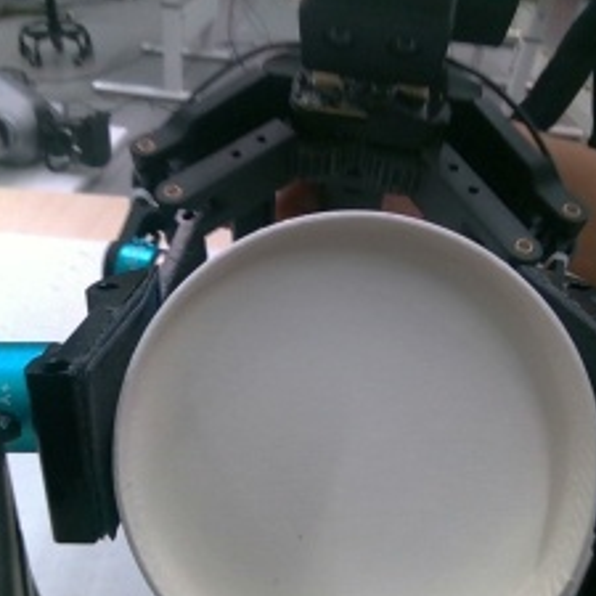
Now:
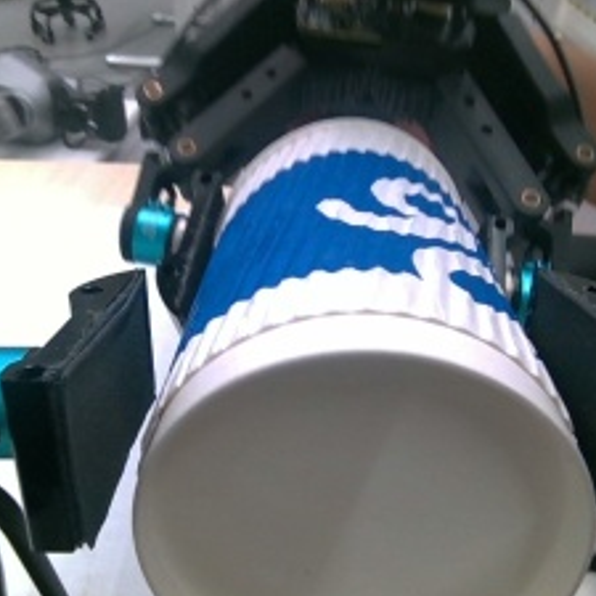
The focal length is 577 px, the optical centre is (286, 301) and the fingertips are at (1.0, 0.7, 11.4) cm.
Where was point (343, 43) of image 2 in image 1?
[331, 117]
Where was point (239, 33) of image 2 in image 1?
[233, 105]
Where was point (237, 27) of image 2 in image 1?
[231, 100]
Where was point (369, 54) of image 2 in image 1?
[356, 127]
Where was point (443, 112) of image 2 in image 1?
[430, 176]
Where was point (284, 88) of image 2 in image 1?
[273, 151]
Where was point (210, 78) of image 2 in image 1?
[202, 140]
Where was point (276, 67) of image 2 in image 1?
[267, 134]
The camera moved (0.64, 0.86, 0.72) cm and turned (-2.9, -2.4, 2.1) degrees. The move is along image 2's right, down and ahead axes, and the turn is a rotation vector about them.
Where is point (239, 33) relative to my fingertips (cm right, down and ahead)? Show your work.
Same point in image 1: (233, 105)
Lens distortion: small
Corrected for the turn = (233, 105) rotated by (2.9, 2.4, -2.1) degrees = (249, 74)
Shift in y = 74 - 33 = 41 px
Pixels from centre = 74 - 301 = -227 px
Depth = (focal length * move down - pixels from centre * move ahead) / shift = (577 * 0.86 - (-227) * 0.72) / 41 = (496.22 - (-163.44)) / 41 = 659.66 / 41 = 16.1 cm
Right of the camera = (x - centre x) * depth / focal length = (239 - 286) * 16.1 / 577 = -1.3 cm
Down from the camera = (y - centre y) * depth / focal length = (33 - 301) * 16.1 / 577 = -7.5 cm
Offset = (right, down, depth) - fingertips = (-1.3, -7.5, 16.1) - (1.0, 0.7, 11.4) = (-2.3, -8.2, 4.7) cm
If I closed now, would that point be between the fingertips? no
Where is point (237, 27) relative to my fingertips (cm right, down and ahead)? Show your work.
Same point in image 1: (231, 100)
Lens distortion: small
Corrected for the turn = (231, 100) rotated by (2.9, 2.4, -2.1) degrees = (247, 69)
Shift in y = 69 - 27 = 42 px
Pixels from centre = 69 - 301 = -232 px
Depth = (focal length * move down - pixels from centre * move ahead) / shift = (577 * 0.86 - (-232) * 0.72) / 42 = (496.22 - (-167.04)) / 42 = 663.26 / 42 = 15.8 cm
Right of the camera = (x - centre x) * depth / focal length = (237 - 286) * 15.8 / 577 = -1.3 cm
Down from the camera = (y - centre y) * depth / focal length = (27 - 301) * 15.8 / 577 = -7.5 cm
Offset = (right, down, depth) - fingertips = (-1.3, -7.5, 15.8) - (1.0, 0.7, 11.4) = (-2.3, -8.2, 4.4) cm
If I closed now, would that point be between the fingertips? no
